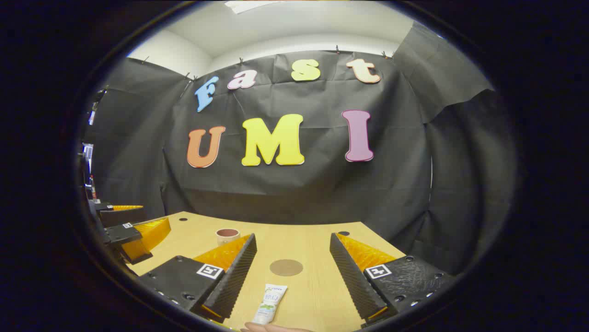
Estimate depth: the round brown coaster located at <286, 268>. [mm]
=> Roughly 343 millimeters.
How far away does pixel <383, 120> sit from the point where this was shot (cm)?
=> I'd estimate 66.0 centimeters.
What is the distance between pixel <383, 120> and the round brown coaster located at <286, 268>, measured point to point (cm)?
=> Just about 86.9 centimeters.
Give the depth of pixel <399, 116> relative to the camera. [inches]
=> Depth: 24.8 inches.
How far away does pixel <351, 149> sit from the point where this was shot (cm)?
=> Depth: 69.3 centimeters.
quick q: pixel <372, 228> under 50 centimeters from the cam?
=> nope
